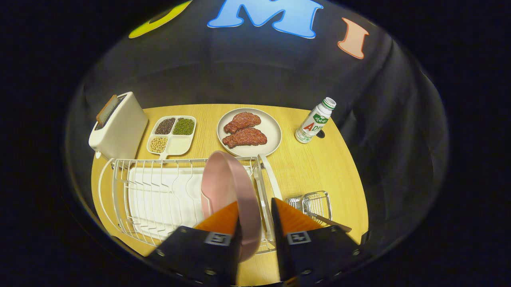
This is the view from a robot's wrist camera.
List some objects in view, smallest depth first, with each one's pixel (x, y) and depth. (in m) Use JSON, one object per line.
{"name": "white divided tray", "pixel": [177, 145], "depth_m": 0.320}
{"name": "white bottle", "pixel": [318, 116], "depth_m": 0.322}
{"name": "brown steak", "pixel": [249, 136], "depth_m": 0.380}
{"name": "brown steak", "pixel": [240, 120], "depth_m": 0.404}
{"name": "white plate", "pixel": [269, 126], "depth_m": 0.431}

